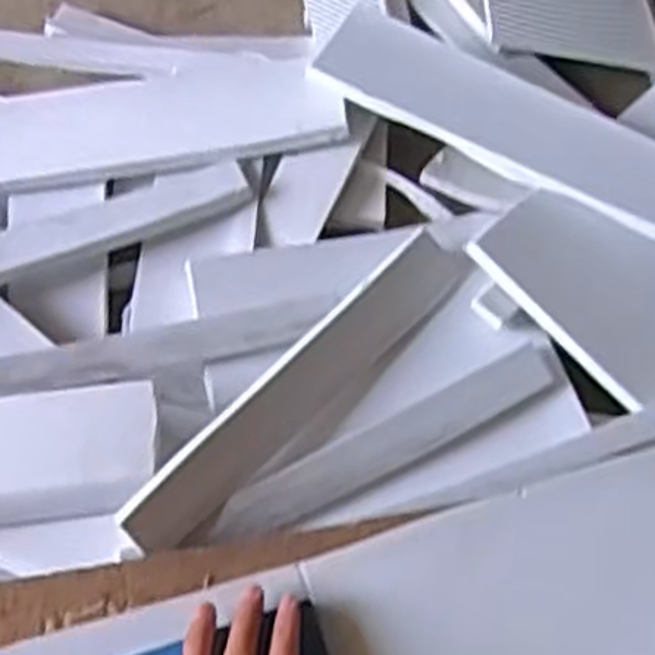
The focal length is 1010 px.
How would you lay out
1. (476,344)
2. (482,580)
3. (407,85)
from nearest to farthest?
(482,580) → (476,344) → (407,85)

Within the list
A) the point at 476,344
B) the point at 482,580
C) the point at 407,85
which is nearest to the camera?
the point at 482,580

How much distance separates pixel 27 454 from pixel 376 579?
219 millimetres

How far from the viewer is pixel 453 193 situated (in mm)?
733

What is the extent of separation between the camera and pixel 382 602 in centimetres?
52.6

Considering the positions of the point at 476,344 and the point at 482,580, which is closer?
the point at 482,580

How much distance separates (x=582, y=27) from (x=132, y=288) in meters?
0.399

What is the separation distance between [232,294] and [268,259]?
1.42 inches

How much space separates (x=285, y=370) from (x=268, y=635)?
182 millimetres

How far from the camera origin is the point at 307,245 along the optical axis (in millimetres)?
706

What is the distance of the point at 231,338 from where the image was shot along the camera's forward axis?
26.13 inches

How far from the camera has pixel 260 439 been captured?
1.983 feet

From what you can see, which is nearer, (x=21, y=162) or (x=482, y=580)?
(x=482, y=580)

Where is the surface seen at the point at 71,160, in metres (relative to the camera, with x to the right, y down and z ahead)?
(-0.184, -0.121, 0.750)

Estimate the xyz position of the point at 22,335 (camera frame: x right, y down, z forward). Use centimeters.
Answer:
(-20.0, 0.5, 69.1)

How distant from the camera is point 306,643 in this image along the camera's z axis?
50.5cm

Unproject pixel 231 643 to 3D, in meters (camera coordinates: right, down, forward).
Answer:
(-0.045, 0.152, 0.497)

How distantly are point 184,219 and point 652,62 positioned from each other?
0.382 meters

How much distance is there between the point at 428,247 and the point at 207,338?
160 mm

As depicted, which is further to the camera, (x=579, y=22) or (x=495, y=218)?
(x=579, y=22)

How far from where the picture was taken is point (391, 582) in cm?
53.0

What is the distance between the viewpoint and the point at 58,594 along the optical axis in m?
0.548

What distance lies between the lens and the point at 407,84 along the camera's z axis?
725 millimetres
